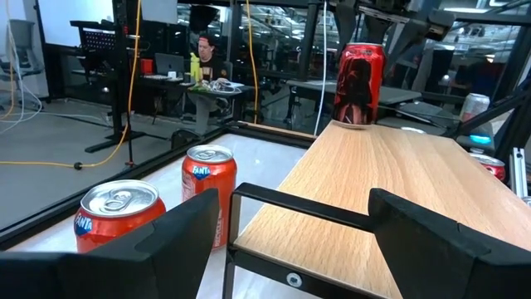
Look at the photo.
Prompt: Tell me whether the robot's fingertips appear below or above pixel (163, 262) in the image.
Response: above

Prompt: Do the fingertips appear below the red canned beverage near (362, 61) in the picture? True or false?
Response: true

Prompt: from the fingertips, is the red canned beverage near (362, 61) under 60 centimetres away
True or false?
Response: true

